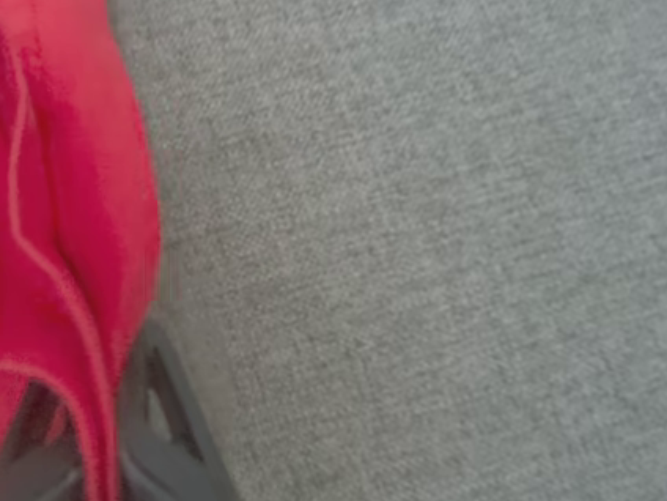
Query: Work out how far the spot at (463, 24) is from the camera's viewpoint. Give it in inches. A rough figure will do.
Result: The camera is 5 inches from the spot at (463, 24).
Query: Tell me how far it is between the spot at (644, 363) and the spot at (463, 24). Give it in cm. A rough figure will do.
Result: About 6 centimetres, straight-line.
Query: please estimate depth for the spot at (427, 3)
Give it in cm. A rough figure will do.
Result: 14 centimetres from the camera.
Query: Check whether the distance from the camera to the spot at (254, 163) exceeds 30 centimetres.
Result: nope
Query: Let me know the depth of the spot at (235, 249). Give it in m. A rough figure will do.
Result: I'd estimate 0.12 metres.
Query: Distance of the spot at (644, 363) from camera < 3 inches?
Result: nope
